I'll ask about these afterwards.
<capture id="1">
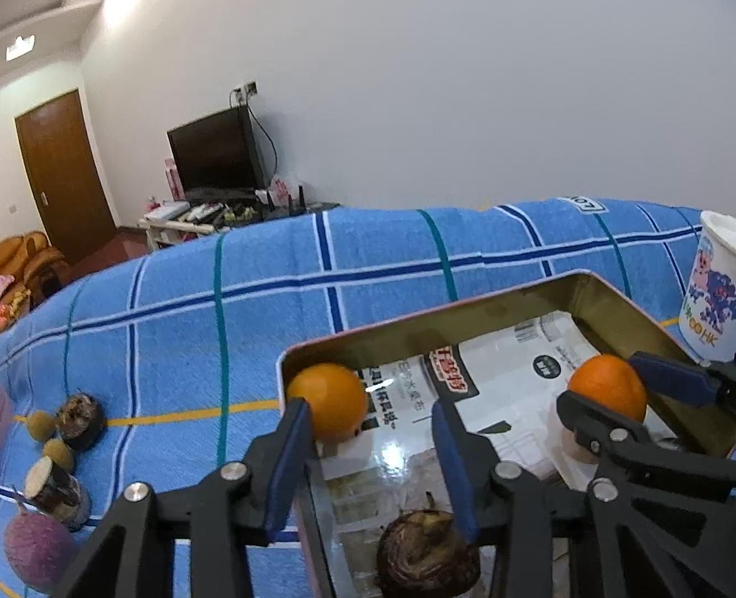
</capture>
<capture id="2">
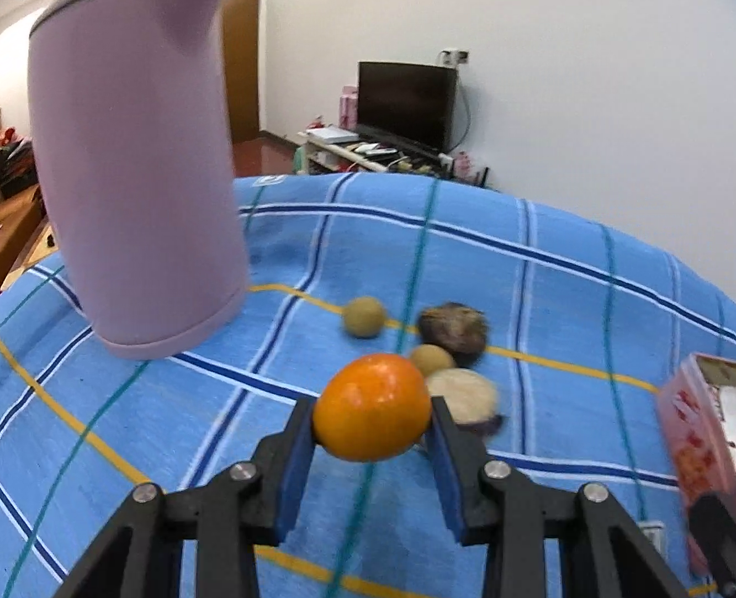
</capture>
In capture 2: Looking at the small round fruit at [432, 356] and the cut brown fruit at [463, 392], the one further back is the small round fruit.
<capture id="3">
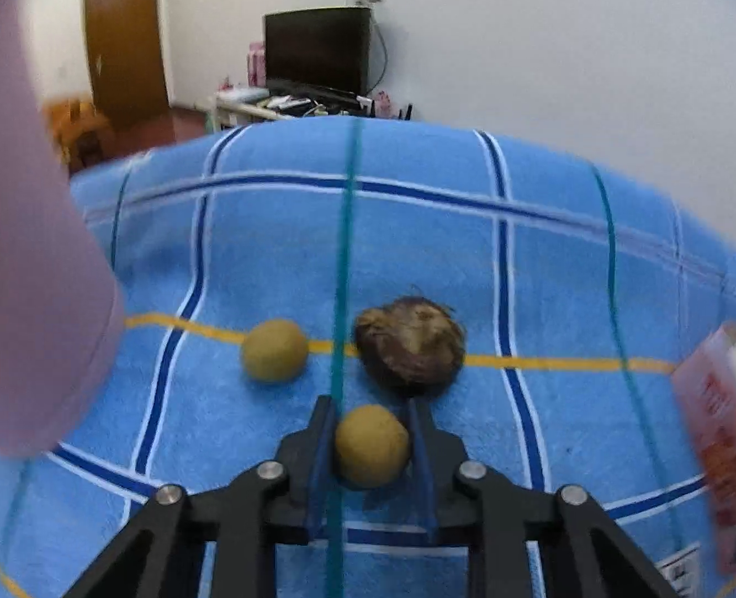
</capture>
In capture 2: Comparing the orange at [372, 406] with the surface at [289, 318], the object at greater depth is the surface at [289, 318].
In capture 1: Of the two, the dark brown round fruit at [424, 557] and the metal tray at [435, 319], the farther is the metal tray.
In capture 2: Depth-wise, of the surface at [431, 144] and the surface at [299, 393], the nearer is the surface at [299, 393].
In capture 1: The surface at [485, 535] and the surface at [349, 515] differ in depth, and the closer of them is the surface at [485, 535].
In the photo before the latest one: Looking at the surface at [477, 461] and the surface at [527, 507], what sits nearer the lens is the surface at [527, 507].
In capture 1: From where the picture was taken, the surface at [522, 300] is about 190 millimeters away.
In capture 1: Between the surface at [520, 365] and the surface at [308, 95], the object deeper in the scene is the surface at [308, 95].
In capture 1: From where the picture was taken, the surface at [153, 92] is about 1756 millimeters away.
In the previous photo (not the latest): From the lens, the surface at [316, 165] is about 2181 millimeters away.
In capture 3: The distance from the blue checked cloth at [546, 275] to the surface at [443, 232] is 60 millimeters.
